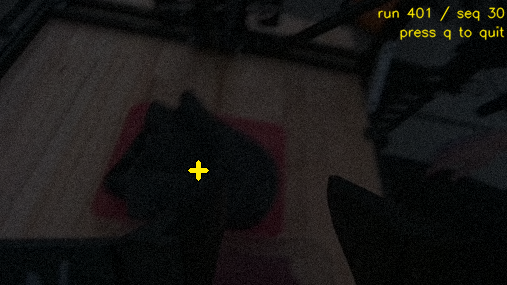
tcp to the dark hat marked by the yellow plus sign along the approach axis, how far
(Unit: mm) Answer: about 212 millimetres
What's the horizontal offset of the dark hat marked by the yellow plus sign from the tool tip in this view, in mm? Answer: left 87 millimetres
